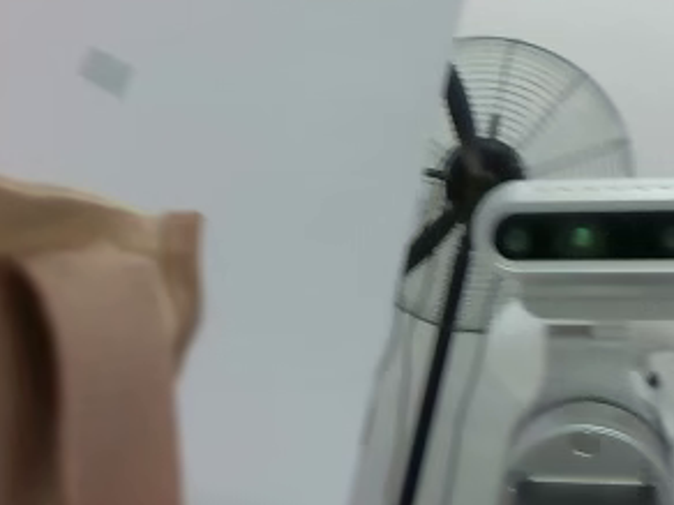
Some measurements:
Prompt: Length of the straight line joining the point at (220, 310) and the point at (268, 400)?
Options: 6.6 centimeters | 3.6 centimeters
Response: 6.6 centimeters

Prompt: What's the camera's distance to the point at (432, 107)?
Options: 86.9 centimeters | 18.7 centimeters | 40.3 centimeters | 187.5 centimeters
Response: 86.9 centimeters

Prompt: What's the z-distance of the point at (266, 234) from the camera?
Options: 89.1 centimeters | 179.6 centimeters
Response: 89.1 centimeters

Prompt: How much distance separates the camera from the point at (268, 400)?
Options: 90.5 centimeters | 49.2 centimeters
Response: 90.5 centimeters

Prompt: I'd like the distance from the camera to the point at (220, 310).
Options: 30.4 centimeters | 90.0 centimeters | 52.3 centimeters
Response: 90.0 centimeters

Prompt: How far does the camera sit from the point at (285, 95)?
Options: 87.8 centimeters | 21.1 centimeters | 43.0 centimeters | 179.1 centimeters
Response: 87.8 centimeters

